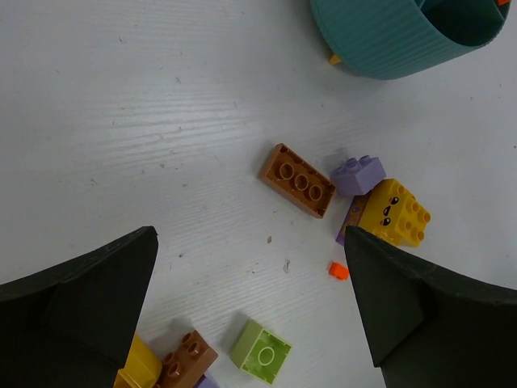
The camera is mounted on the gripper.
The lilac brick at column 356, row 177 is roughly 41 millimeters across.
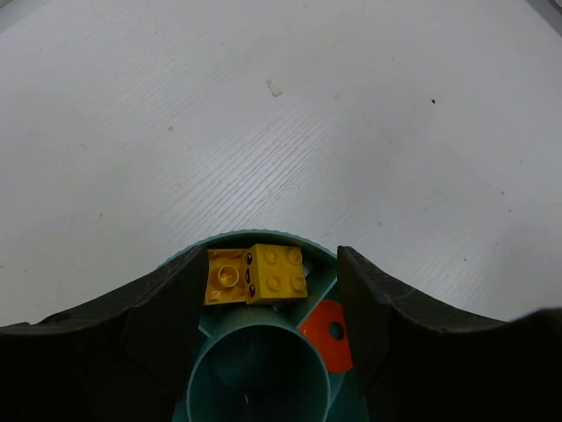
The small orange-yellow square plastic brick at column 274, row 270 is roughly 33 millimeters across.
